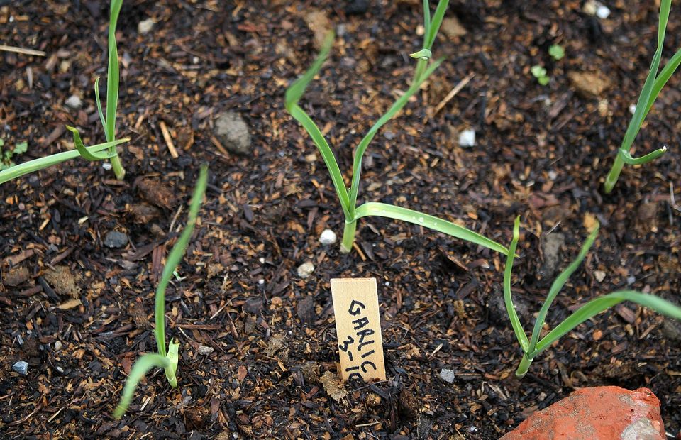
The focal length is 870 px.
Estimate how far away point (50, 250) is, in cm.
50.3
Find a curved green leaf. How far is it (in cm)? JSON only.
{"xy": [176, 258], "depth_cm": 39.1}
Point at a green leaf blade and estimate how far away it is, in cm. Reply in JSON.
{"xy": [427, 223], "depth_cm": 47.4}
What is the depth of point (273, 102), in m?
0.566
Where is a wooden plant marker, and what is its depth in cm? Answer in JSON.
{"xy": [358, 328], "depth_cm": 47.0}
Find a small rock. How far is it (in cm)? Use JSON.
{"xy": [551, 253], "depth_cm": 53.1}
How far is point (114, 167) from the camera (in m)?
0.514
